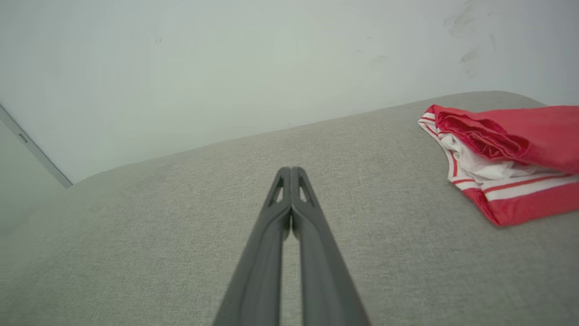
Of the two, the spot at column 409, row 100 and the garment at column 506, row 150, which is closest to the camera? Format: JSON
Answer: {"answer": "garment at column 506, row 150"}
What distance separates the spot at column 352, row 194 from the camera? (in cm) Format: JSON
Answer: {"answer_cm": 25.5}
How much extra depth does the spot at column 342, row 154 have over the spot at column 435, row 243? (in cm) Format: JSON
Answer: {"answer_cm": 13.9}
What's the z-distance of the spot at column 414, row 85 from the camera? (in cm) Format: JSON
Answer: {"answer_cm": 56.8}
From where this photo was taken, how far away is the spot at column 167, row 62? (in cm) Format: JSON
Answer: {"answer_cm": 60.8}
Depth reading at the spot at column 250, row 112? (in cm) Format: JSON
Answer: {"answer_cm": 65.7}
